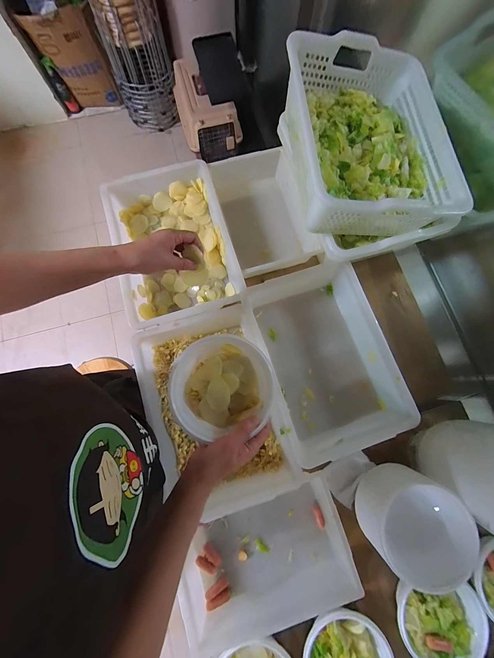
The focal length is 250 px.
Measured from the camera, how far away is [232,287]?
0.67m

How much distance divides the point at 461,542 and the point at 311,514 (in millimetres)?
267

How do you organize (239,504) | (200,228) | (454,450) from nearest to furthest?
(454,450) < (239,504) < (200,228)

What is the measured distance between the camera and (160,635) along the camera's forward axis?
0.927 ft

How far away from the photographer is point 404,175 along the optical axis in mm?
543

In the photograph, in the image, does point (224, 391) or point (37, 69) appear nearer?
point (224, 391)

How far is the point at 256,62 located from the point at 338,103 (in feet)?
3.79

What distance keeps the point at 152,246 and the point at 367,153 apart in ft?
1.68

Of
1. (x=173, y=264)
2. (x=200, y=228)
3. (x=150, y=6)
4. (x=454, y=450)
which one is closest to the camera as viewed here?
(x=173, y=264)

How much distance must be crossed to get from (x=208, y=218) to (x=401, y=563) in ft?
2.82

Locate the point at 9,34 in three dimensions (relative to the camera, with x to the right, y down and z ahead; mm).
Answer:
(-1426, -1770, 1514)

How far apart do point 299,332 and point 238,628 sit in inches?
24.40

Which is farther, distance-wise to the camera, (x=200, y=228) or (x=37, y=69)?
(x=37, y=69)

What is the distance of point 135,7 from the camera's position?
1542 millimetres

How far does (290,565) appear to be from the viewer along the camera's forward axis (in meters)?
0.55

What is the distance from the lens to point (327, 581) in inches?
19.93

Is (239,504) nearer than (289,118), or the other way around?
(239,504)

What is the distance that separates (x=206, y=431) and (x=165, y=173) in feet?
2.13

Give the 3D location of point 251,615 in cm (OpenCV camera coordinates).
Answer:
(1.0, 57.0, 50.0)

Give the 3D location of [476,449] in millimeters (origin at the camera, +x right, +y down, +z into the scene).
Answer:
(378, 199, 414)

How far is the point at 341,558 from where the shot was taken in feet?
1.72

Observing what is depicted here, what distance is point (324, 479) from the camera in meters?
0.58

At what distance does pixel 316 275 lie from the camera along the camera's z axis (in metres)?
0.62
